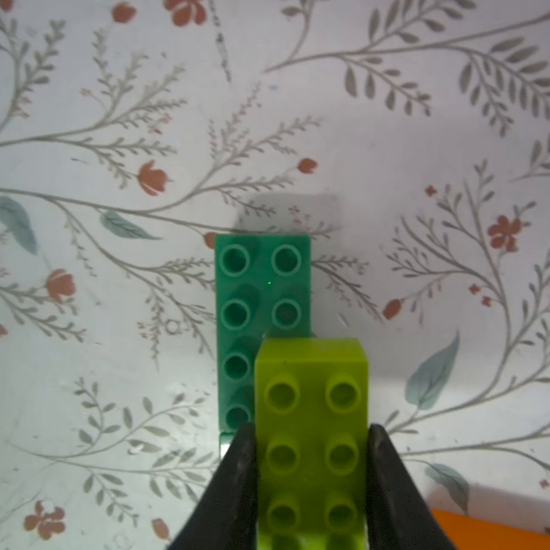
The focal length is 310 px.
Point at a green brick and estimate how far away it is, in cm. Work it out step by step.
Position in the image: (311, 373)
Edge pixels: (257, 444), (366, 444)
Size in the image = 366 - 257 = 109 px
Real size ≈ 2.9 cm
Depth = focal length * real size / size in the image = 310 * 2.9 / 109 = 8.2 cm
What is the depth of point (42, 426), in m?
0.126
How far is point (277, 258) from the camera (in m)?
0.099
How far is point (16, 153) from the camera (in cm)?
11.6
